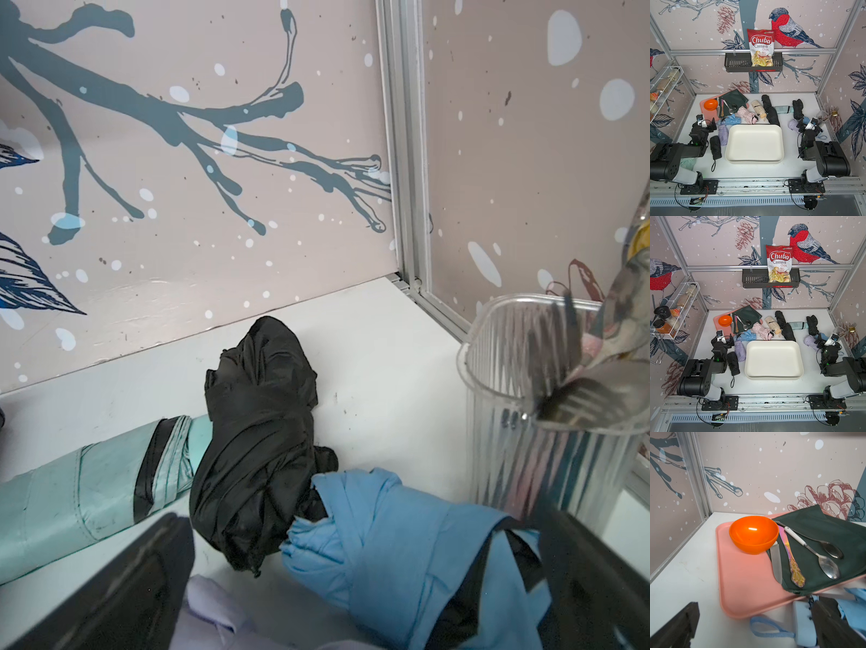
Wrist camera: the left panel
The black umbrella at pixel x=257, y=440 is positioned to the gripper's left.
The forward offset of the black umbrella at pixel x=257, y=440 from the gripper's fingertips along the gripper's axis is 9.9 centimetres.
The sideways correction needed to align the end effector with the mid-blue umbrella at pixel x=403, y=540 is 1.8 centimetres right.
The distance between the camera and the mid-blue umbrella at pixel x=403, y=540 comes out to 16.8 centimetres.
